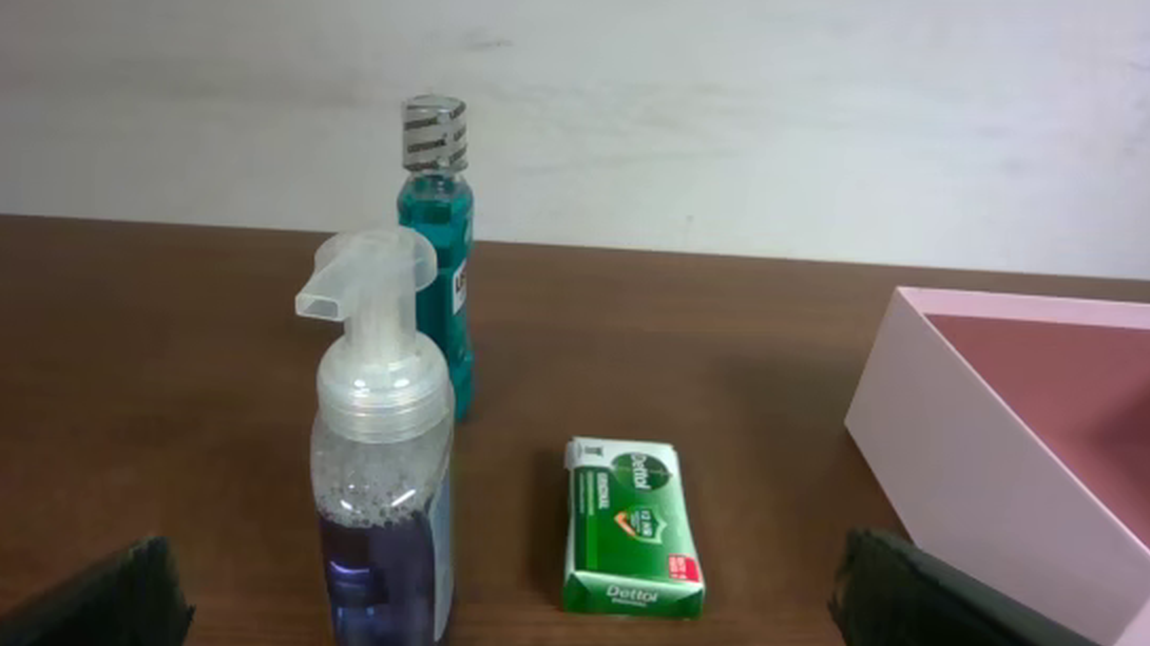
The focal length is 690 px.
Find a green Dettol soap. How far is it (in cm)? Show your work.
Location: (631, 560)
Edge pixels: (571, 526), (689, 528)
Span in pixels = √((689 − 571)² + (528 − 526)²) = 118 px
Physical span ≈ 5.2 cm
Depth = focal length × physical span ÷ span in pixels = 690 × 5.2 ÷ 118 = 30.4 cm
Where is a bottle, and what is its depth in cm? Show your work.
Location: (382, 385)
Edge pixels: (311, 469), (449, 457)
Span in pixels = √((449 − 311)² + (469 − 457)²) = 139 px
Physical span ≈ 4.2 cm
Depth = focal length × physical span ÷ span in pixels = 690 × 4.2 ÷ 139 = 20.8 cm
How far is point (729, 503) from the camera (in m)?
0.349
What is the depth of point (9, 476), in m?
0.342
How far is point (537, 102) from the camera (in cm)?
57.9
